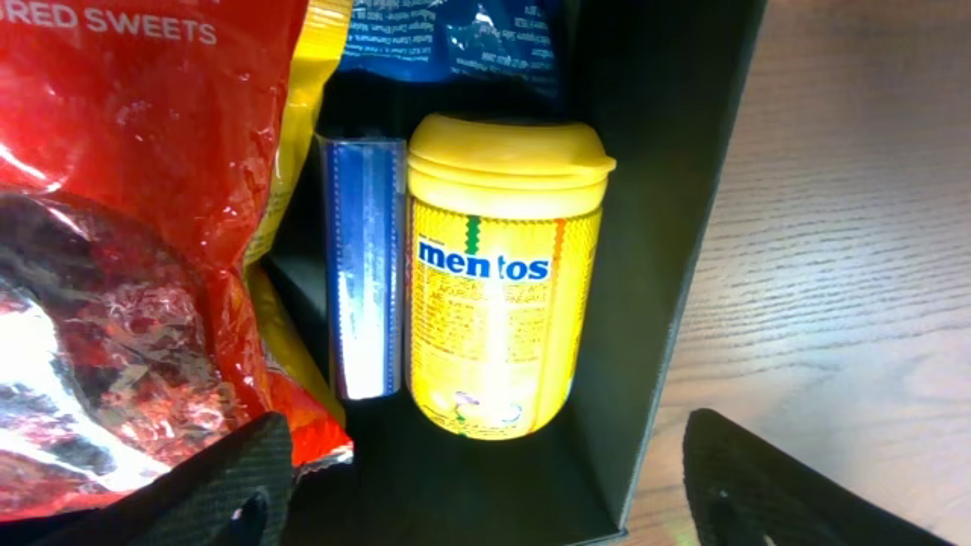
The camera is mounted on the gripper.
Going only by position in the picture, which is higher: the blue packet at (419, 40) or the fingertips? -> The blue packet at (419, 40).
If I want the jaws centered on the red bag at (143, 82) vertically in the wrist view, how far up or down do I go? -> Up 2.6 in.
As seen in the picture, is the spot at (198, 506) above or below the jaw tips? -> Below.
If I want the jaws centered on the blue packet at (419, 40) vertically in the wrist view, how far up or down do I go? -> Up 2.9 in.
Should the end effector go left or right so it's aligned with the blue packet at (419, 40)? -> Left.
